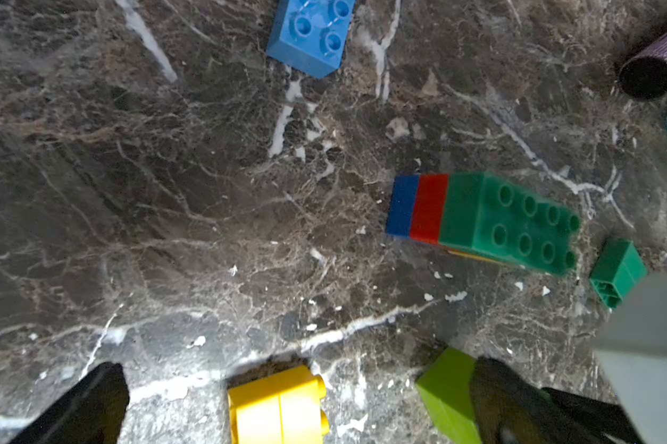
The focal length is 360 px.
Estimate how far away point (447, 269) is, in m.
0.217
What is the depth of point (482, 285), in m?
0.228
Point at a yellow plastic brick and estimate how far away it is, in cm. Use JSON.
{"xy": [277, 424], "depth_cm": 15.4}
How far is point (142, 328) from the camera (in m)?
0.148
